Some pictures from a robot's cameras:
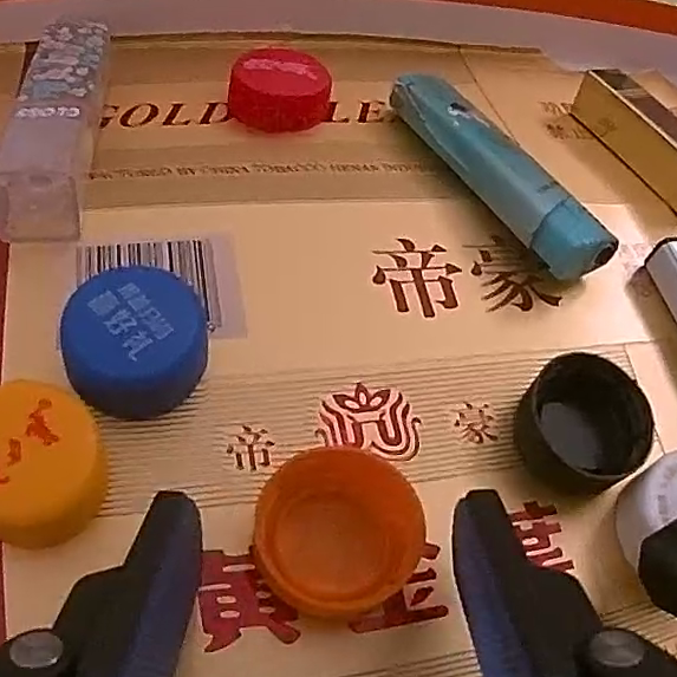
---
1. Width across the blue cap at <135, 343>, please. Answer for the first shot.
Around 29 millimetres
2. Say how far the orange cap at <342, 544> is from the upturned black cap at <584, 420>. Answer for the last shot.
Around 62 millimetres
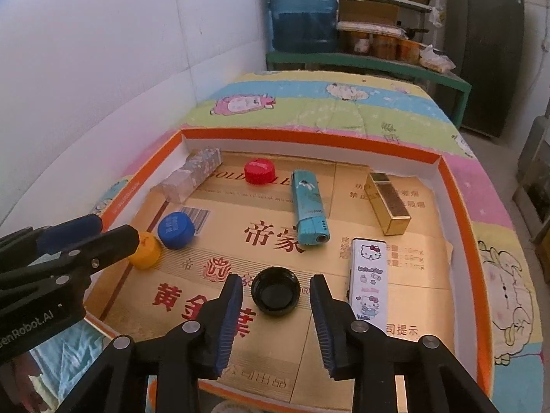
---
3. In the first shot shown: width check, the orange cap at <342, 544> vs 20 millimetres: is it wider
Yep
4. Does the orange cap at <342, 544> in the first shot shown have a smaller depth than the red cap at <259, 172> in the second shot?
Yep
